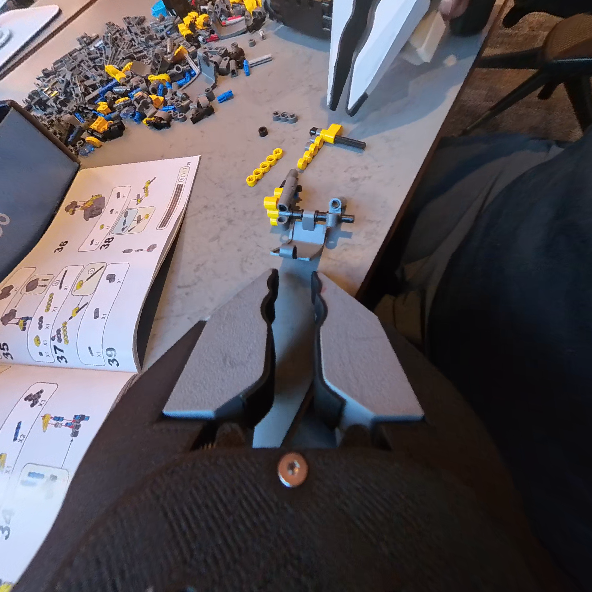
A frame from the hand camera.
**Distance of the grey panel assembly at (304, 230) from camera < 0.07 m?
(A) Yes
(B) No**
B

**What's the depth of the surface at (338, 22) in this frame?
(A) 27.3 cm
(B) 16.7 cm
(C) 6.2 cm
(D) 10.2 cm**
B

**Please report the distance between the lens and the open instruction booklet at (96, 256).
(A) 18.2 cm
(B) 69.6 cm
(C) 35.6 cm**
A

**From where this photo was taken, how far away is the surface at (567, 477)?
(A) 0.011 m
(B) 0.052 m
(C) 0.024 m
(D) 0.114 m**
D

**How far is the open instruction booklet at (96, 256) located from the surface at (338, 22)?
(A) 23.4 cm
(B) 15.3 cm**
A

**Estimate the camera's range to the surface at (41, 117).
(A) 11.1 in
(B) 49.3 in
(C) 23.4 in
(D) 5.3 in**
A

